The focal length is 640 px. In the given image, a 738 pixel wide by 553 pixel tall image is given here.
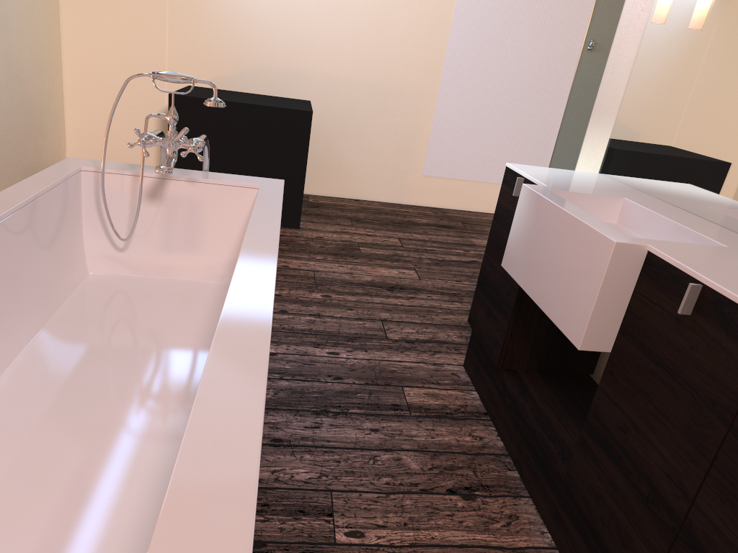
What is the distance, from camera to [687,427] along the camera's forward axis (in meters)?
1.20

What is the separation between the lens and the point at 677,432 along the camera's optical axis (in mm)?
1233

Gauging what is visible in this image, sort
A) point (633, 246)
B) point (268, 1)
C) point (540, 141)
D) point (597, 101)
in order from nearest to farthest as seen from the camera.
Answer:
point (633, 246) → point (597, 101) → point (268, 1) → point (540, 141)

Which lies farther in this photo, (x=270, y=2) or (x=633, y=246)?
(x=270, y=2)

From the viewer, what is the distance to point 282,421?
6.94 feet

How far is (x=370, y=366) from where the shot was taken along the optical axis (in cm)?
256

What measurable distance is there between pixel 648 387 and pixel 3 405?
145cm

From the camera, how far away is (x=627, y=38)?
7.63 ft

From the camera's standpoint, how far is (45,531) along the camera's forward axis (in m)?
1.16

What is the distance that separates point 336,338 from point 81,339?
3.77 feet

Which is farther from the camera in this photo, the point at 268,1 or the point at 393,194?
the point at 393,194

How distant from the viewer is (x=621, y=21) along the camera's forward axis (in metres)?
2.38

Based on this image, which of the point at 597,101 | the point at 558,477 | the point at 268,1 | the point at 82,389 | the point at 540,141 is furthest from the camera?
the point at 540,141

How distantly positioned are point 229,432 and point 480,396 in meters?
1.68

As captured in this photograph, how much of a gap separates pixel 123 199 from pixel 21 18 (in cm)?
254

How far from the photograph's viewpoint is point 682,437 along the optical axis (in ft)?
3.99

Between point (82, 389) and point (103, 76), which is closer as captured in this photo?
point (82, 389)

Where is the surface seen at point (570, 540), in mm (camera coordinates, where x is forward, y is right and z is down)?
(1665, 525, 622)

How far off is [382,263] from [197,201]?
165 centimetres

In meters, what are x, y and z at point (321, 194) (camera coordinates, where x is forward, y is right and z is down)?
(5.35, -0.40, -0.90)

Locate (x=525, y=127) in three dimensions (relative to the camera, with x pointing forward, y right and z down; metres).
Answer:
(5.29, 1.30, -1.45)

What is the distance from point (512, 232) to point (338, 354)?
0.97m

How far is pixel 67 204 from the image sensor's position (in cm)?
213
